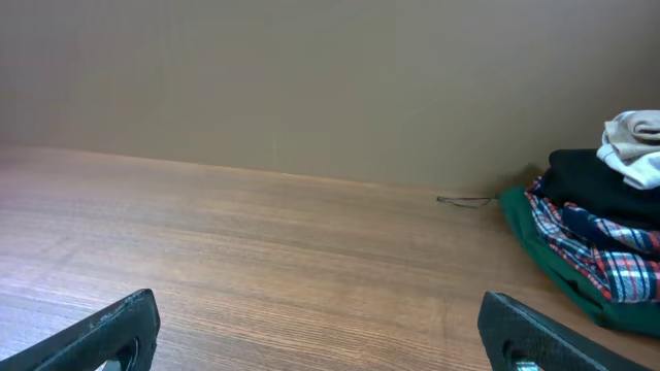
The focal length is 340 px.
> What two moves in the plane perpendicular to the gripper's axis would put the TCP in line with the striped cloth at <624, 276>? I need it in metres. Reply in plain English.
It's 0.279 meters right and 0.138 meters down.
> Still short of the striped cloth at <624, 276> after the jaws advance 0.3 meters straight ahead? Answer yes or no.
no
